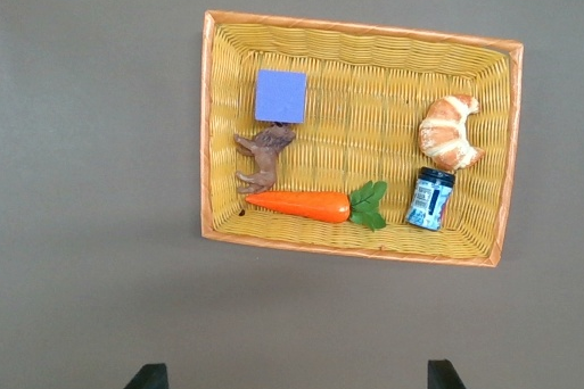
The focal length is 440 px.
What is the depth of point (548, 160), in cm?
61.1
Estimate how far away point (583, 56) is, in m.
0.59
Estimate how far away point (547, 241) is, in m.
0.62
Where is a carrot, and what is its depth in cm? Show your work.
Pixel: (330, 206)
Edges: (247, 202), (377, 206)
Apparent span = √((377 − 247)² + (206 − 202)²) = 130 px
True span ≈ 17.6 cm
Distance = focal length × true span ÷ apparent span = 440 × 17.6 ÷ 130 = 59.6 cm
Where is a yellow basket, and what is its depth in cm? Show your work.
Pixel: (376, 77)
Edges: (201, 125), (515, 154)
Apparent span = √((515 − 201)² + (154 − 125)²) = 315 px
True span ≈ 39.2 cm
Distance = focal length × true span ÷ apparent span = 440 × 39.2 ÷ 315 = 54.8 cm
